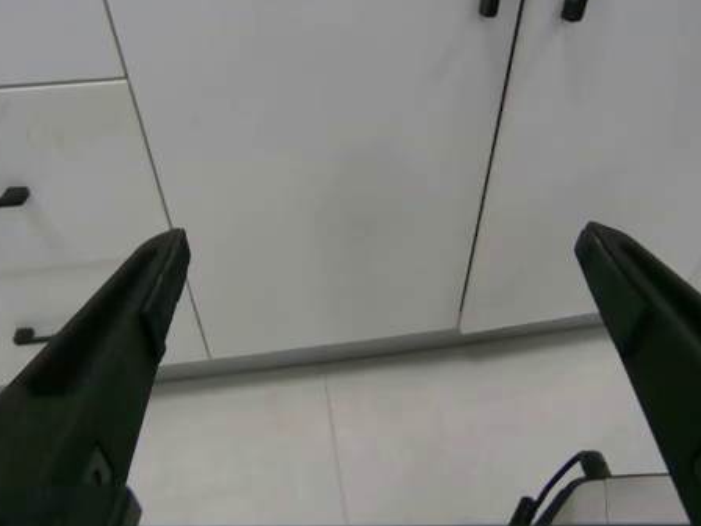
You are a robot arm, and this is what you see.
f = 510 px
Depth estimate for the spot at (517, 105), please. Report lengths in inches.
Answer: That's 22.6 inches.
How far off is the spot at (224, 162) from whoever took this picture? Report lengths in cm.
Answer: I'd say 56.0 centimeters.
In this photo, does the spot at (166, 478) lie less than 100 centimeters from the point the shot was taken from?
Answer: Yes.
